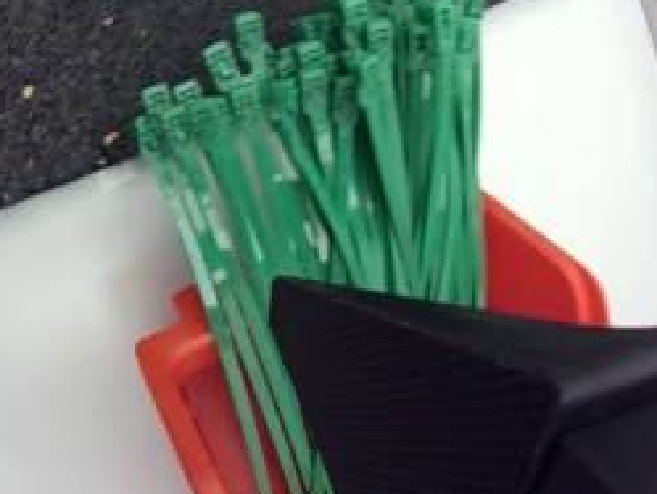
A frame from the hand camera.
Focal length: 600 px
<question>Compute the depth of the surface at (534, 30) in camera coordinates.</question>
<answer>32.9 centimeters</answer>
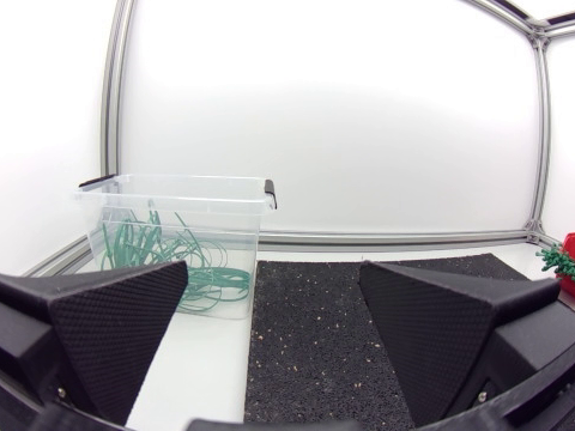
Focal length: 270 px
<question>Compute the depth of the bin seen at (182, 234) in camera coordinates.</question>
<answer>31.0 centimeters</answer>
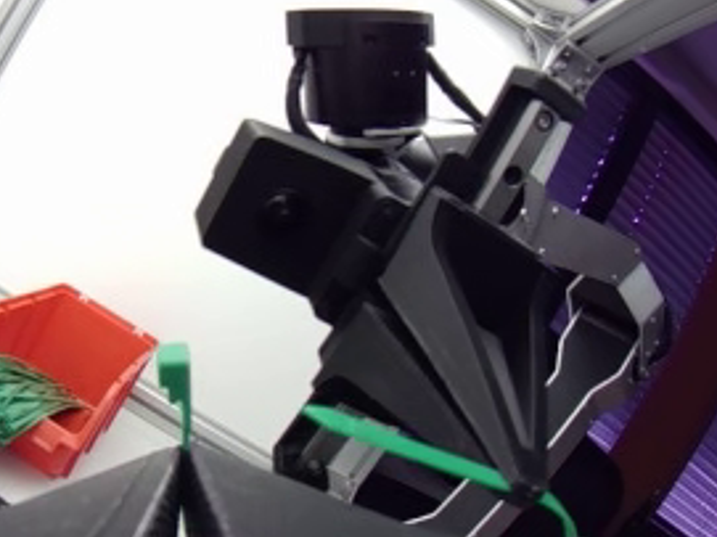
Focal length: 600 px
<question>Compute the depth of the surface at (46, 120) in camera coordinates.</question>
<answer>74.3 centimeters</answer>
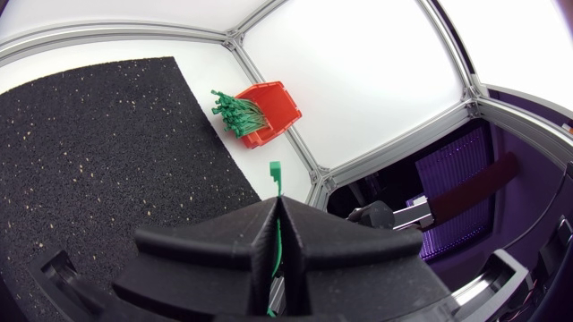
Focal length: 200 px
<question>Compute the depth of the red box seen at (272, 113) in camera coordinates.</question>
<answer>68.7 centimeters</answer>
